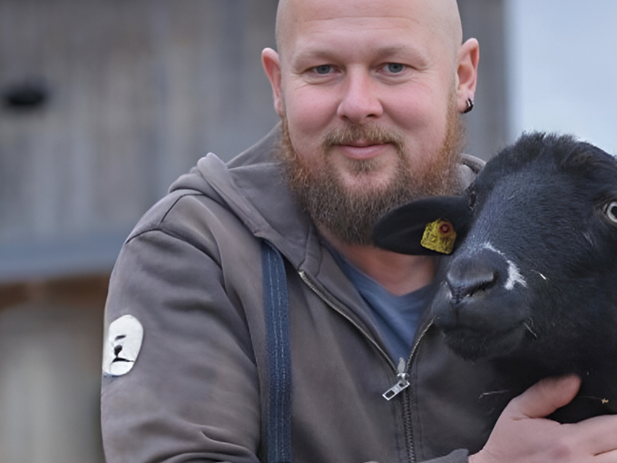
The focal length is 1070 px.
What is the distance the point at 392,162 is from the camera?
3105 mm

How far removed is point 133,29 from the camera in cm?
1007

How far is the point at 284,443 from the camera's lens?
270 centimetres

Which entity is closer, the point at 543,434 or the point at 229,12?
the point at 543,434

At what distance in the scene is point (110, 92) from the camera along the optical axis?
33.5 ft

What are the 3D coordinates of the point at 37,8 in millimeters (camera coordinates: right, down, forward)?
(-2553, -2106, 10354)

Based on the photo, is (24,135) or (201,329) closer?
(201,329)

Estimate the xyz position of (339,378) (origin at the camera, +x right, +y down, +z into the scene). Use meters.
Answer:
(0.08, 0.39, 2.87)

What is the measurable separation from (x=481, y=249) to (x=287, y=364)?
2.07 feet

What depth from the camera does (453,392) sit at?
9.51ft

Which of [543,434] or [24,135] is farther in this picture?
[24,135]

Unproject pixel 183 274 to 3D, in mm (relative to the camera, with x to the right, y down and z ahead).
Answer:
(-318, 110, 2768)

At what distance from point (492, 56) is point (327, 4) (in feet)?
18.8

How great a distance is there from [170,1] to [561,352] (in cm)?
806

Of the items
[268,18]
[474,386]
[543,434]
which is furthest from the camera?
[268,18]

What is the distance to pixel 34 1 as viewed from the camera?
34.0 feet

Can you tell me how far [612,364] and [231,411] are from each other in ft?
3.05

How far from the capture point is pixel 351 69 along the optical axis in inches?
119

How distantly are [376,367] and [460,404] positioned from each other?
0.83 feet

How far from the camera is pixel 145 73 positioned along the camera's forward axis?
33.2 feet

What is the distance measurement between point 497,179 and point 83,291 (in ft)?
26.4

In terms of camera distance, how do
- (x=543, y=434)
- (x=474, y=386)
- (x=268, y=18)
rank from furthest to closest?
(x=268, y=18) → (x=474, y=386) → (x=543, y=434)

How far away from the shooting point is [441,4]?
10.5 ft
